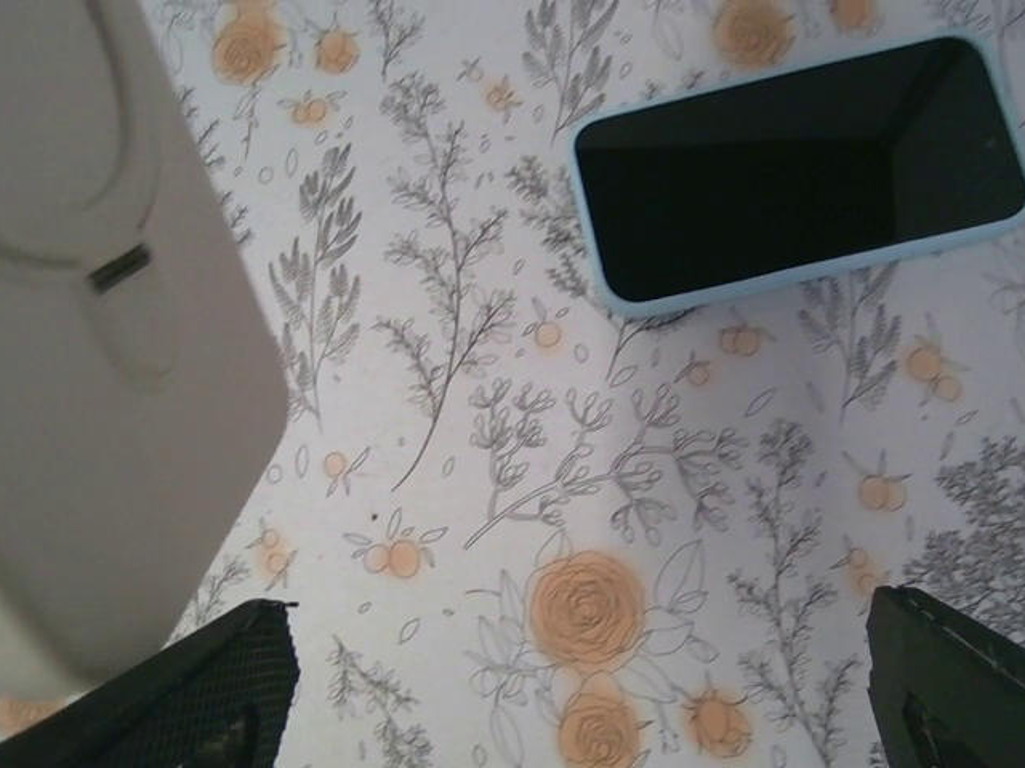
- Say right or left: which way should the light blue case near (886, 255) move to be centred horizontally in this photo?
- left
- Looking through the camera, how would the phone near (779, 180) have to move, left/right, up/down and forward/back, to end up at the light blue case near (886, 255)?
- 3 cm to the right / 3 cm down / 1 cm back
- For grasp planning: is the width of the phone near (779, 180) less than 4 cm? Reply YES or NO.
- NO
